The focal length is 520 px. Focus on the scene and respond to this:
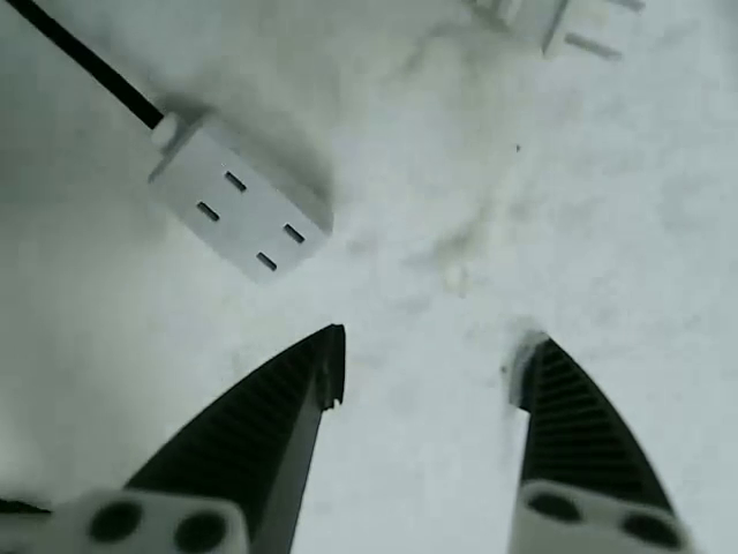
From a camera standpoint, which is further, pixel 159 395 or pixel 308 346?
pixel 159 395

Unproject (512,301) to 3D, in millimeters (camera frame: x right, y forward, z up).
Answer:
(54, 189, -11)

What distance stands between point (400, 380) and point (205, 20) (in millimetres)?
136

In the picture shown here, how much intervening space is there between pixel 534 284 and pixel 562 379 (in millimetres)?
79

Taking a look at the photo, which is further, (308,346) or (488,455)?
(488,455)

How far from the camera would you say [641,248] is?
0.184m

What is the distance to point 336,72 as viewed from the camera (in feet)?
0.518

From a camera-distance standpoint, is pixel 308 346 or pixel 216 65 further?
pixel 216 65

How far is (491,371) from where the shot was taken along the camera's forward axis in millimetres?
199

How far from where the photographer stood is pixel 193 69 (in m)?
0.155

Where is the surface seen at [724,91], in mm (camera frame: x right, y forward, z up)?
(115, 167, 57)

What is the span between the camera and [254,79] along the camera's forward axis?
15.7cm

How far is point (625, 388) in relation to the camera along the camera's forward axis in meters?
0.205

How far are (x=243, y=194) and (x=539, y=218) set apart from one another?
0.322 ft

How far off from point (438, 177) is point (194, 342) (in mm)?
103

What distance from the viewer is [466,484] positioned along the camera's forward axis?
21.8 cm

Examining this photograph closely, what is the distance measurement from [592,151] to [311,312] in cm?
10.8

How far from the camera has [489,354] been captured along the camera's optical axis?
19.6 cm

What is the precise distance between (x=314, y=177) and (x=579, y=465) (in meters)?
0.115

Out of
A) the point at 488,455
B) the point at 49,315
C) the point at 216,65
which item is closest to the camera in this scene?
the point at 216,65

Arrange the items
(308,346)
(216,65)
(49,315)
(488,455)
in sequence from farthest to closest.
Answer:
(488,455) > (49,315) > (216,65) > (308,346)

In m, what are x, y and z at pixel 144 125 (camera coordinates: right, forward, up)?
(-0.066, 0.160, 0.044)

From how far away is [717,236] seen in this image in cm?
18.4
